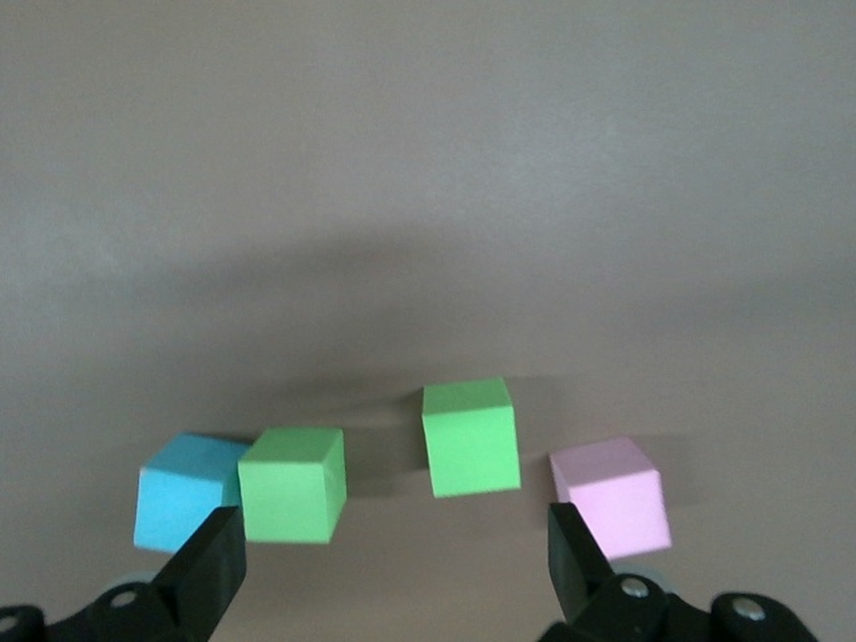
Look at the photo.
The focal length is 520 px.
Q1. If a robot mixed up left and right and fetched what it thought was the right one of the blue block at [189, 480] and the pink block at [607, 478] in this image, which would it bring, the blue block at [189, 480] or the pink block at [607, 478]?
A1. the blue block

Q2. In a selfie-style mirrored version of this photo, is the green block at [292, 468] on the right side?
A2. yes

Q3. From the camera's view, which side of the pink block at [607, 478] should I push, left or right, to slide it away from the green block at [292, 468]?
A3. left

